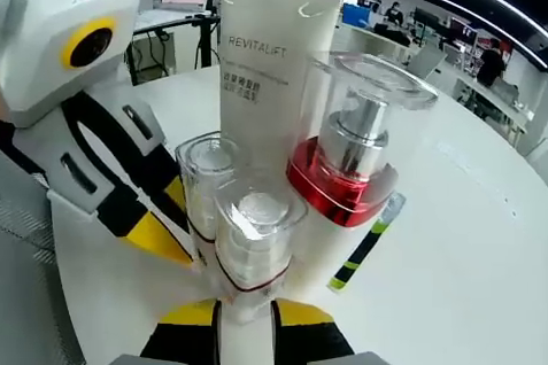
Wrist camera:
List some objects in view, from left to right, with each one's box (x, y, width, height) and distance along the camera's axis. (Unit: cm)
- clear plastic bottle: [176, 132, 70, 149]; 9.6 cm
- clear plastic bottle: [216, 171, 91, 152]; 8.3 cm
- red white pump bottle: [287, 53, 151, 245]; 7.5 cm
- black green marker: [329, 192, 77, 100]; 24.9 cm

